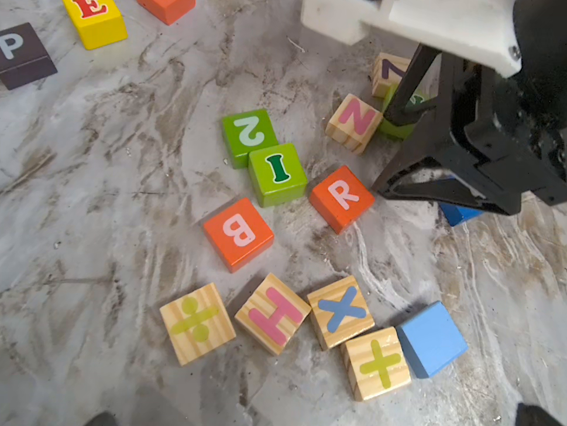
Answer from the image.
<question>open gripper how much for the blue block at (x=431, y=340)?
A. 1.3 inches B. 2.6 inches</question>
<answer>A</answer>
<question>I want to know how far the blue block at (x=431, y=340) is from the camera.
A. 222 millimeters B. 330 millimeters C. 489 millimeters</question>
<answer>A</answer>
